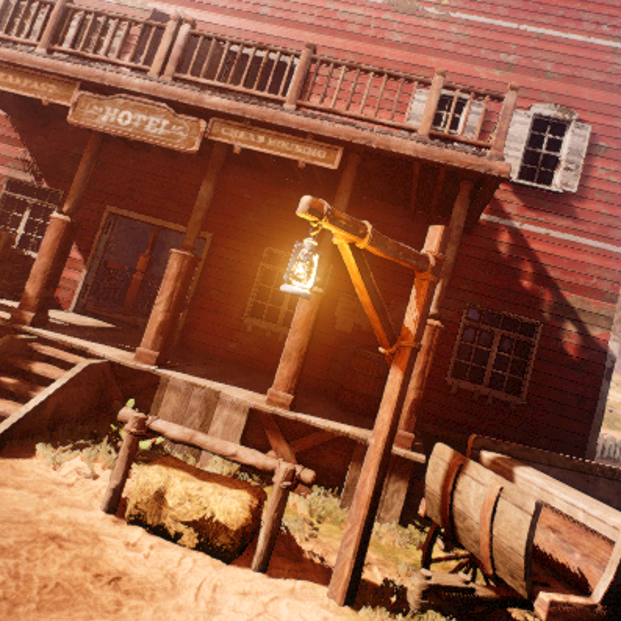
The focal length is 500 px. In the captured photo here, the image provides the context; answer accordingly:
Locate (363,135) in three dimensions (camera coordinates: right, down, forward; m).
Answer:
(0.71, -2.33, 6.42)

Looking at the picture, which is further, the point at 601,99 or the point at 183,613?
the point at 601,99

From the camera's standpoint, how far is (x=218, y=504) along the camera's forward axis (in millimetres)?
4706

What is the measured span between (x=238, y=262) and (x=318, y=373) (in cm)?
270

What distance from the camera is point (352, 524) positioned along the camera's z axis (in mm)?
4489

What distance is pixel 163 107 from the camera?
22.8ft

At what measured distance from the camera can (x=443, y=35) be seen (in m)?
9.61

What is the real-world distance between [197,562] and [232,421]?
2.41 m

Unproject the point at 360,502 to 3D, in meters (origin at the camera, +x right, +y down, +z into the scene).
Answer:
(0.45, 1.63, 4.47)

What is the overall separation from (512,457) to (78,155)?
33.9ft

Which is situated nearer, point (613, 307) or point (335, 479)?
point (335, 479)

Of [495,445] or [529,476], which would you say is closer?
[529,476]

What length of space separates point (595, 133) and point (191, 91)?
7419mm

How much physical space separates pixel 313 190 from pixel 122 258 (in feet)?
47.5

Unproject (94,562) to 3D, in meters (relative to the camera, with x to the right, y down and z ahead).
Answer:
(-1.62, 1.89, 4.13)

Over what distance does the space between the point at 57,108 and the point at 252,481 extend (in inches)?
325

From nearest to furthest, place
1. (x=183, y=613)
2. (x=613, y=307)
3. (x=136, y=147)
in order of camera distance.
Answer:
(x=183, y=613) → (x=613, y=307) → (x=136, y=147)

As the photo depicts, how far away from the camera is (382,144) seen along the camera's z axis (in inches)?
250

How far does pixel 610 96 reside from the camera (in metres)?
8.95

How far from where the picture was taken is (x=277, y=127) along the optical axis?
6713 millimetres

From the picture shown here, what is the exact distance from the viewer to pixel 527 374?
350 inches

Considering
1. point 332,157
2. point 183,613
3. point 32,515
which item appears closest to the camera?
point 183,613

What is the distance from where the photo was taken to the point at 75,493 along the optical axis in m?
5.18
